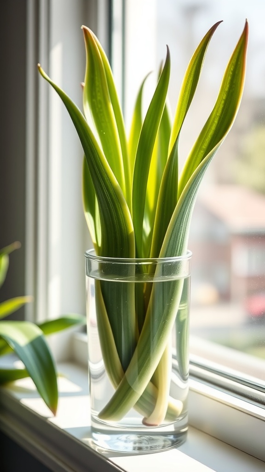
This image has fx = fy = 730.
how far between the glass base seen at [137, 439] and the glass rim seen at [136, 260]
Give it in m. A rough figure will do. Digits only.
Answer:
0.13
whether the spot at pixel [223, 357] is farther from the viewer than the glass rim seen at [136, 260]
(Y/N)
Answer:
Y.
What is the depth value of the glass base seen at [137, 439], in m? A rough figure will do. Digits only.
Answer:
0.53
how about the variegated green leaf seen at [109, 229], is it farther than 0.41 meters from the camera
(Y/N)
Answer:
Y.
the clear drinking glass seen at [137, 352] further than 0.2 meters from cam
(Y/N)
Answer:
Y.
